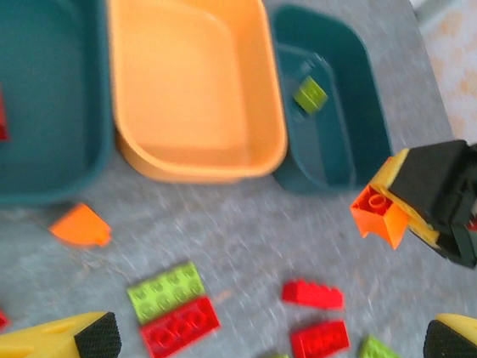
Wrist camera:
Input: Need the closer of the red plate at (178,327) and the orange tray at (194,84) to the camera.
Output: The red plate
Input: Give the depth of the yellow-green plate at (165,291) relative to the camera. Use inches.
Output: Around 12.0 in
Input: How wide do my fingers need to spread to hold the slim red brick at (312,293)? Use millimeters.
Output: Around 26 mm
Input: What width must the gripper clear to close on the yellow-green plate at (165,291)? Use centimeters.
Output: Around 3.3 cm
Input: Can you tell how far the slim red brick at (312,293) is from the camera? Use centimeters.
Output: Around 35.7 cm
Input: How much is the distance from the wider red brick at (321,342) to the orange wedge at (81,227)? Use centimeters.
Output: Around 26.5 cm
